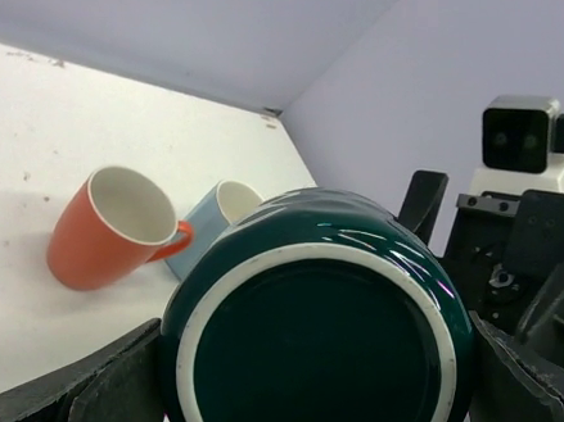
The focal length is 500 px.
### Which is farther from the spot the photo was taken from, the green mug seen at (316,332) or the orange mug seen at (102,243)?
the orange mug

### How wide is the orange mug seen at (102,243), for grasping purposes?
0.113 metres

